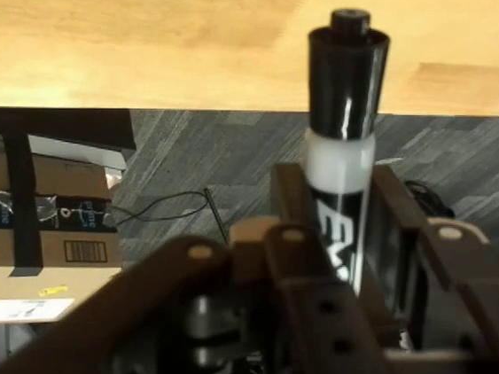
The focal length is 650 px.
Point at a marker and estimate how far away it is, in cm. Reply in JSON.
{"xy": [346, 42], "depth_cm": 14.3}
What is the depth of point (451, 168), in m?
2.964
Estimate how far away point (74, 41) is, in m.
0.407
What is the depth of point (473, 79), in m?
0.545
